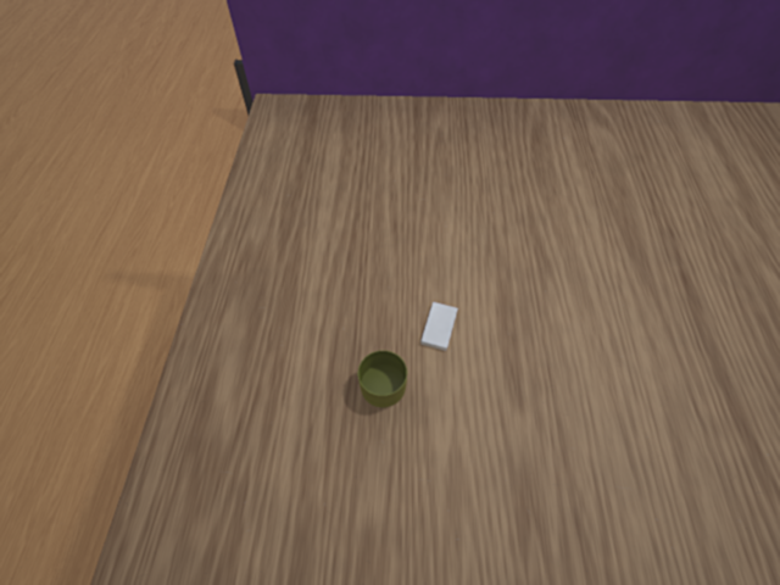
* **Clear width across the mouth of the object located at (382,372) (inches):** 2.4
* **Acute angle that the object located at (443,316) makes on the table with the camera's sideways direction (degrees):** 73
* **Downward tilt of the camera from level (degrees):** 55
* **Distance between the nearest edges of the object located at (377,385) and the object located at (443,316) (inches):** 2.0
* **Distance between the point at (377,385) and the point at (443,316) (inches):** 5.6
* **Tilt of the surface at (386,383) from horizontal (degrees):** 0
